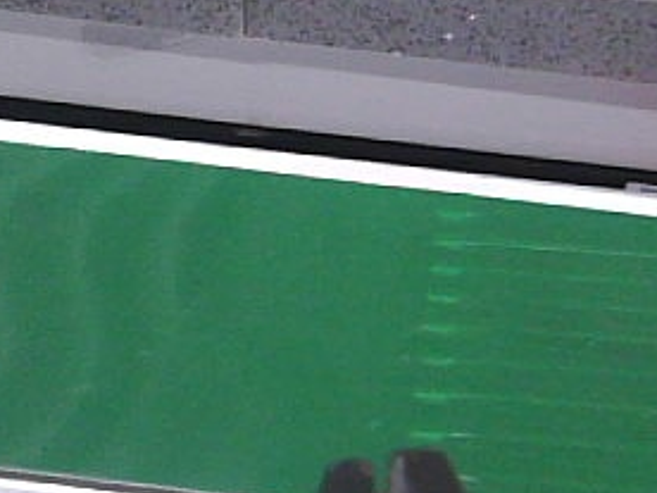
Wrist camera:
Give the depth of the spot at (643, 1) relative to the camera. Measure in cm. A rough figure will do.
Approx. 47cm
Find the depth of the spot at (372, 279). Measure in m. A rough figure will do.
Approx. 0.33m
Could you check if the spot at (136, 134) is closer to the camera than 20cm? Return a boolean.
False
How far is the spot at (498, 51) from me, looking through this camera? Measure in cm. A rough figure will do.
Approx. 50cm
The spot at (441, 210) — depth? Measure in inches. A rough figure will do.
Approx. 15in
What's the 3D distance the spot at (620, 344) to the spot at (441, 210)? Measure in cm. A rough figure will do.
Approx. 8cm
